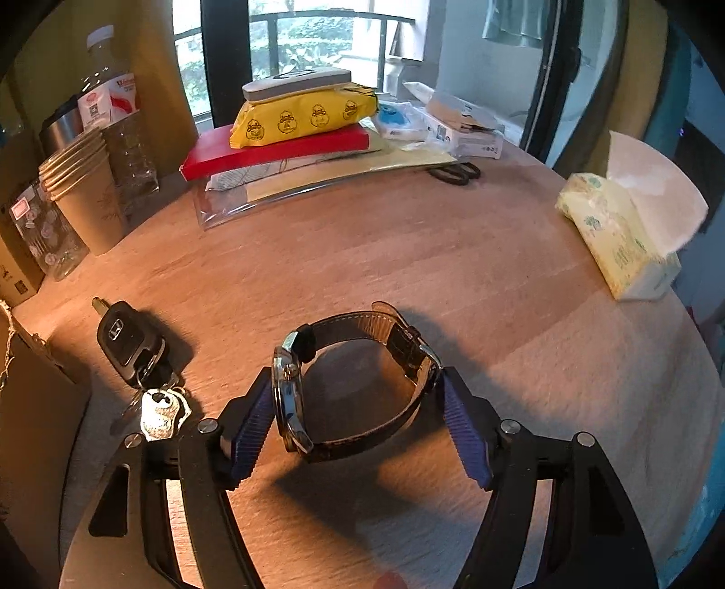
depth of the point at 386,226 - 19.4cm.
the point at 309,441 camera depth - 8.3cm.
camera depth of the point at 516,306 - 15.1cm.
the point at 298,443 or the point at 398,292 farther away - The point at 398,292.
